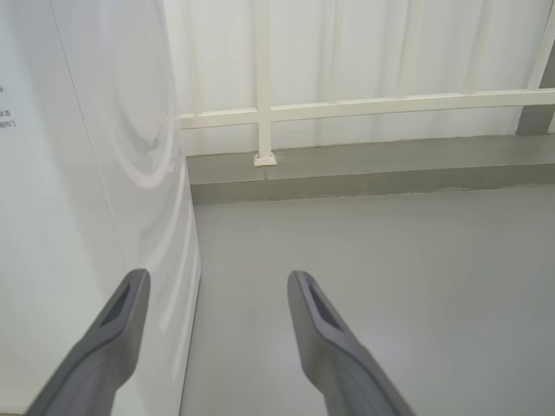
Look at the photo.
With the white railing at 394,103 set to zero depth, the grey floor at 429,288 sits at -41.6 centimetres.
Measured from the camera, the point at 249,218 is 104.6 centimetres away.
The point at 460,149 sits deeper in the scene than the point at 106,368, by 117.3 centimetres.
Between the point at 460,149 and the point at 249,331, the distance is 94.5 centimetres.
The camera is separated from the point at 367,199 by 112.6 centimetres.
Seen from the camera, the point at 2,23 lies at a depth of 17.5 centimetres.
